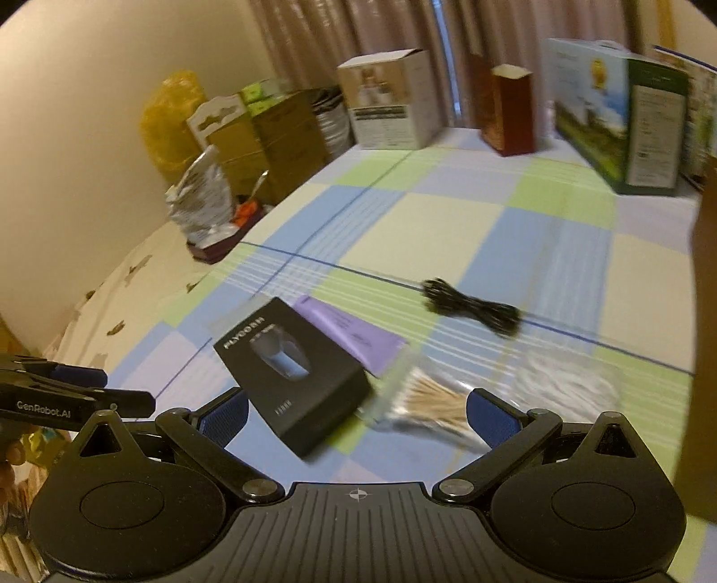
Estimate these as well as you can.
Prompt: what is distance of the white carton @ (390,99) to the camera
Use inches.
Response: 19.7 inches

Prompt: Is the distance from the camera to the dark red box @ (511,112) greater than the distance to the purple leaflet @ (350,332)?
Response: Yes

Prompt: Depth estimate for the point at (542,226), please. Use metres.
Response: 0.341 metres

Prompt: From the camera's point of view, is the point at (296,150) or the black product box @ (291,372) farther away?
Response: The point at (296,150)

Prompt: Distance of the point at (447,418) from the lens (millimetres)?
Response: 211 millimetres

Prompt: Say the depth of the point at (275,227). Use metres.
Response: 0.491 metres

